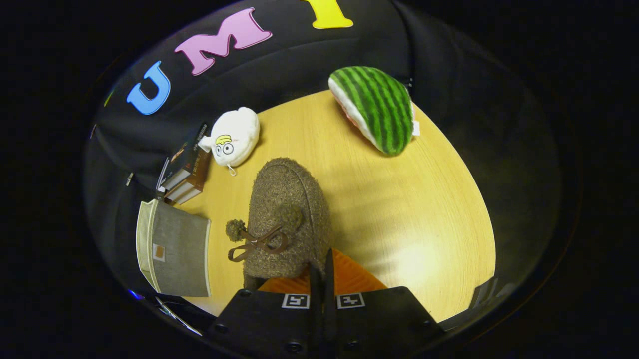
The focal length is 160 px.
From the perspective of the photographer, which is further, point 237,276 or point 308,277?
point 237,276

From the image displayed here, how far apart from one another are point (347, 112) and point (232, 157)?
309 millimetres

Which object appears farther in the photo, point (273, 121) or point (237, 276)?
point (273, 121)

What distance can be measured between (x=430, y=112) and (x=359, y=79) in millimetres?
651

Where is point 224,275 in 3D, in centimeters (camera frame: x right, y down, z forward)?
(-24.1, 24.9, 28.4)

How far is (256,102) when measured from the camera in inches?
23.13

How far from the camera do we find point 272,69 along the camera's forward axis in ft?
1.508

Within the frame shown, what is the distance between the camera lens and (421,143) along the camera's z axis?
29.3 centimetres

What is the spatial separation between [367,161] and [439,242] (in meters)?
0.224

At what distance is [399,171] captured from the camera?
0.937ft

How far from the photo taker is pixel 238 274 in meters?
0.278

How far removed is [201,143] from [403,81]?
93.9cm

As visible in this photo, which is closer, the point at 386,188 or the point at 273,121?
the point at 386,188

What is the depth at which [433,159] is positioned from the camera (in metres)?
0.272

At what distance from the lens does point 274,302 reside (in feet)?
0.184

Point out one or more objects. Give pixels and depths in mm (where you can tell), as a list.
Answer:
- brown fuzzy shoe (287, 214)
- grey fabric storage box (174, 249)
- round wooden table (424, 209): 245 mm
- watermelon plush (375, 107): 244 mm
- white plush toy (233, 135): 361 mm

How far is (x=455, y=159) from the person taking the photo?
0.256 m

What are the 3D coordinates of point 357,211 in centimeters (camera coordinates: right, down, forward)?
(5.9, 5.2, 27.9)
